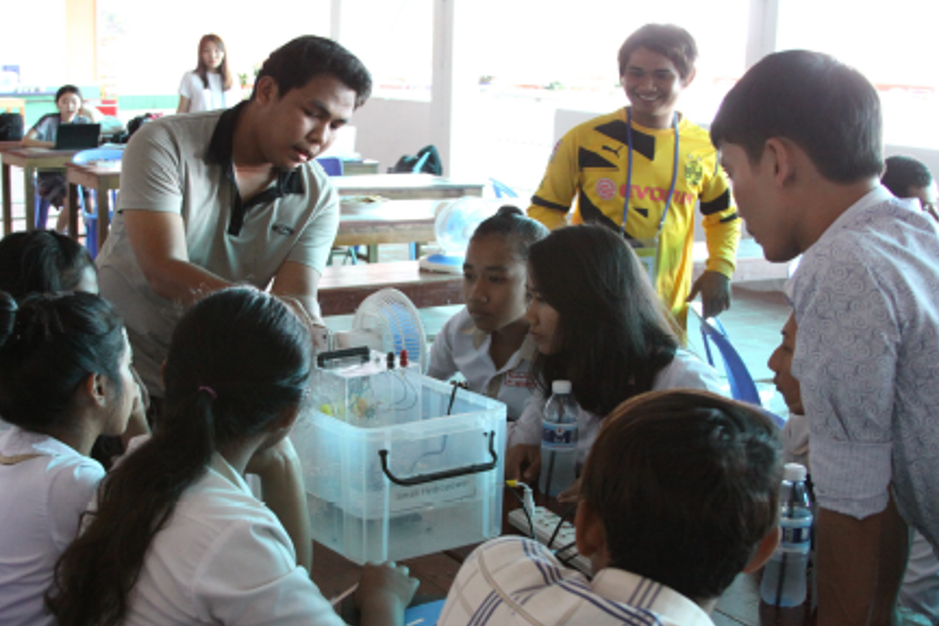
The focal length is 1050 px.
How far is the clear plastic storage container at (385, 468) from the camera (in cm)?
156.4
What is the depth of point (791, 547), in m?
1.392
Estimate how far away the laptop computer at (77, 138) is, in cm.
712.1
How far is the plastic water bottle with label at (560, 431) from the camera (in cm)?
180.8
